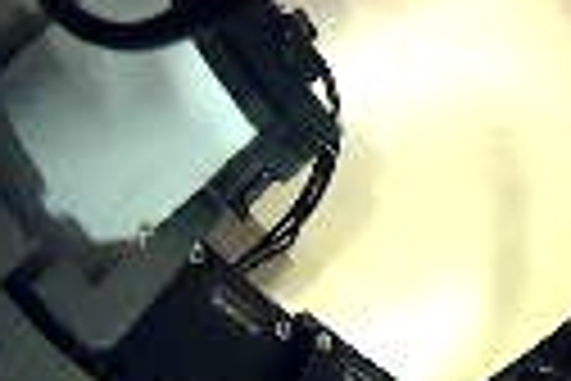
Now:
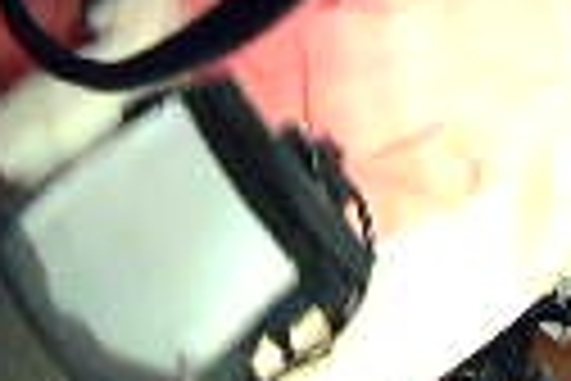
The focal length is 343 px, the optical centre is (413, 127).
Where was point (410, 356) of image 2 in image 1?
[488, 303]
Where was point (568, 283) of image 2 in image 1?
out of view
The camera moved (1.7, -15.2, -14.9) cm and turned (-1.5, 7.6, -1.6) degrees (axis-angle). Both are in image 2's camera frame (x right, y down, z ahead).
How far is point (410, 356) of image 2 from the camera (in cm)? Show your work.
Match in image 1: (488, 303)
Lens distortion: too large to triangulate
Depth ≈ 31.6 cm
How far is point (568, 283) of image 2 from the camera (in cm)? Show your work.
Match in image 1: out of view, so can't triangulate
Depth ≈ 55.8 cm
